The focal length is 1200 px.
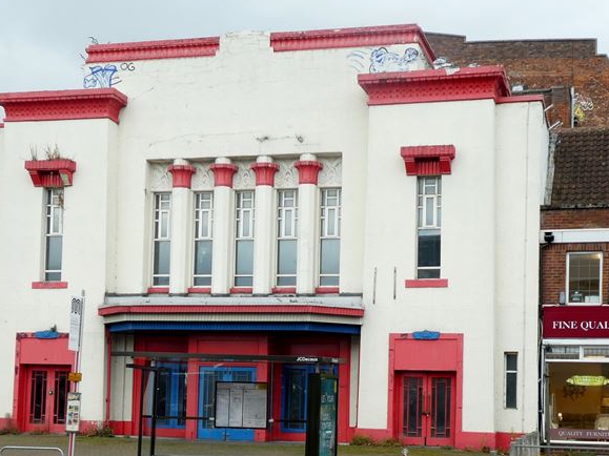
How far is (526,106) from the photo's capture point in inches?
1277

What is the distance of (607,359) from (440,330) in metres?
4.44

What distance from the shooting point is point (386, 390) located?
106ft

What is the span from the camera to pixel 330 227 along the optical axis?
34280 mm

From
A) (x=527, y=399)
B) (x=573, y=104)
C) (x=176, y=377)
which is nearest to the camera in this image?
(x=176, y=377)

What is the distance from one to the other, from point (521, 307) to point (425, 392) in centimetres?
346

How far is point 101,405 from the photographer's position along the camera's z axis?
3439cm

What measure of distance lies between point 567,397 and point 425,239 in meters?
5.72

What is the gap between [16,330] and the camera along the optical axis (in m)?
35.5

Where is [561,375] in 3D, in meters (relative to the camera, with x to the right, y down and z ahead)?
(6.89, 3.97, 32.14)

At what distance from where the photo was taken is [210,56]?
35.4 m

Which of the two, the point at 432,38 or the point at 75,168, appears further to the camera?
the point at 432,38

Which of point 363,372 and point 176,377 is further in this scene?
point 363,372

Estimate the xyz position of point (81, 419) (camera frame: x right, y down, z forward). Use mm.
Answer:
(-6380, 5492, 34259)

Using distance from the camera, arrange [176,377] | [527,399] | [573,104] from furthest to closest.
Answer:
[573,104], [527,399], [176,377]

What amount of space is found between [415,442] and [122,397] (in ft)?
28.6

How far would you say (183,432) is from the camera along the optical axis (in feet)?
75.3

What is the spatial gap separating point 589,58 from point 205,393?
31.8 metres

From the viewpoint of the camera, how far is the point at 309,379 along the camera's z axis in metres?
21.3

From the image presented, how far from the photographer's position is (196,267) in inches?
1395

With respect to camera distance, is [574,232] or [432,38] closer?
[574,232]

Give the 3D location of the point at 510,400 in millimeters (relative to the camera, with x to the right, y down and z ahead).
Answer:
(5485, 4603, 31823)

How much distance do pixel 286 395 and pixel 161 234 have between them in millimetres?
12448
